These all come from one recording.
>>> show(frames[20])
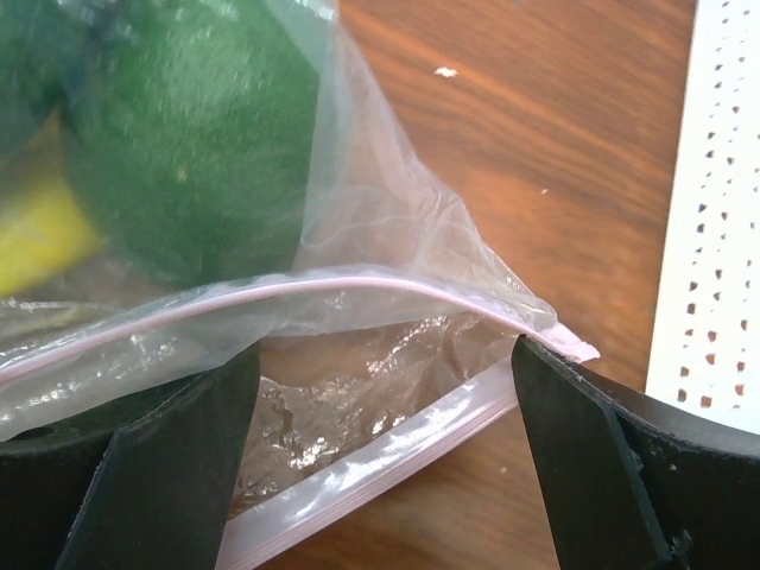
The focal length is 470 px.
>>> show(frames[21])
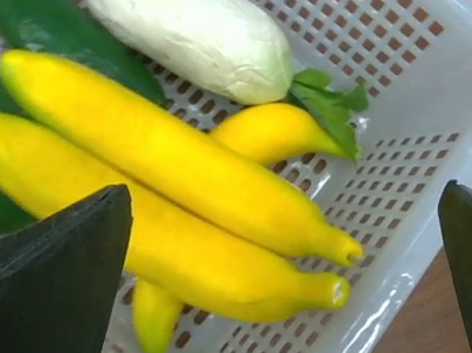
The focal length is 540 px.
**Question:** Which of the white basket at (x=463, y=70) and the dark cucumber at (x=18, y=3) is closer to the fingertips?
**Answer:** white basket

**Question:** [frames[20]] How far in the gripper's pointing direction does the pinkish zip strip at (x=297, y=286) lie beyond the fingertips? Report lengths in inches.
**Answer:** 0.9

